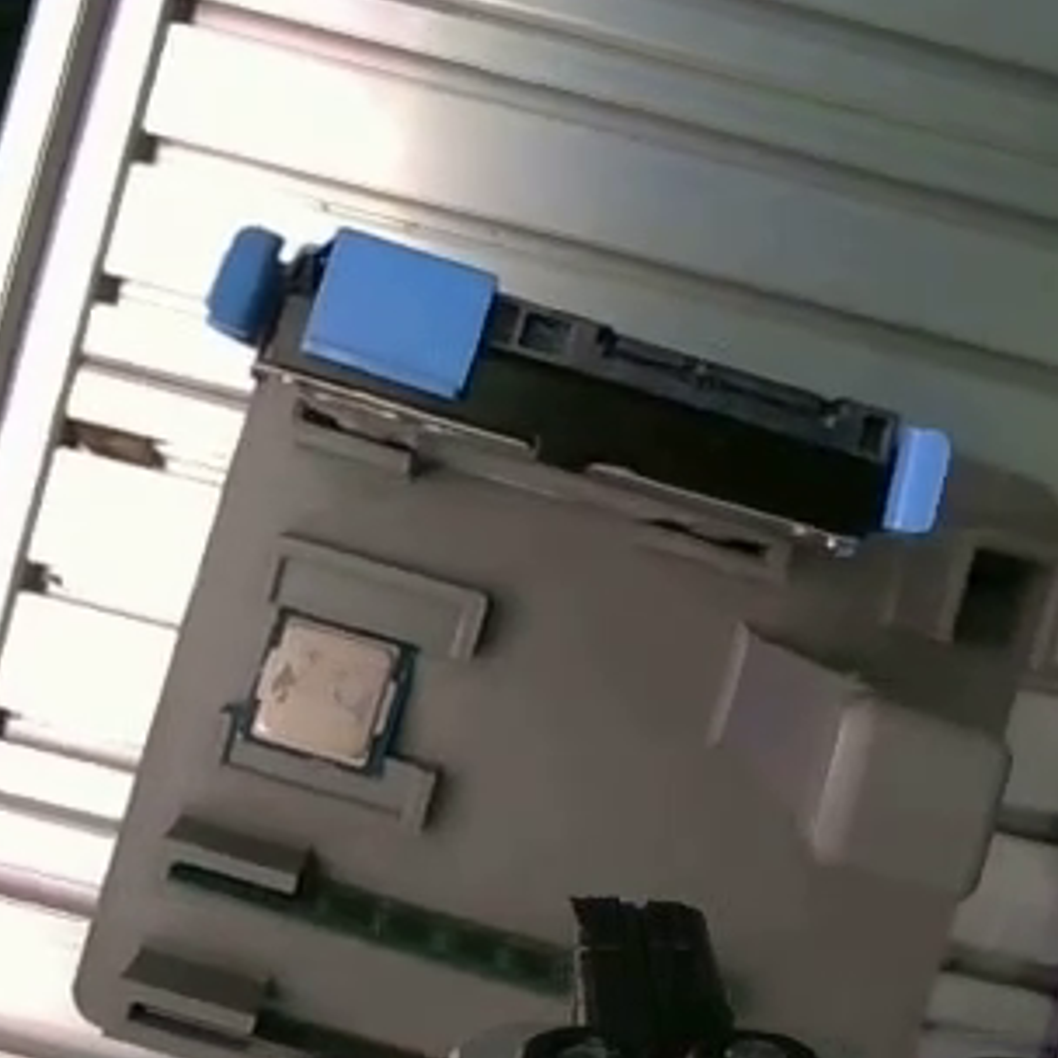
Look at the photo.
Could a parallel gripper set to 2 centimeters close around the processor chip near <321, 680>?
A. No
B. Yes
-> A
